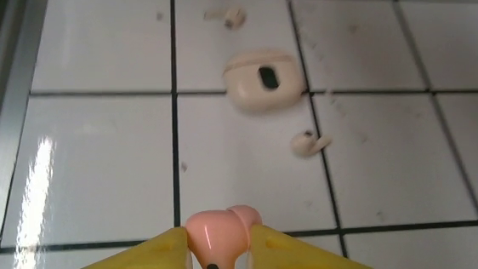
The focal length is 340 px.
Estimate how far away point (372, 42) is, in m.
0.279
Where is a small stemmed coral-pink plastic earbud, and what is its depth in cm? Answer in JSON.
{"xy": [227, 234], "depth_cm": 8.5}
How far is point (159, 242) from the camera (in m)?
0.081
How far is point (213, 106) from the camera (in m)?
0.237
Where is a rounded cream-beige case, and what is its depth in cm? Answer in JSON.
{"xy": [264, 82], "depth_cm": 22.2}
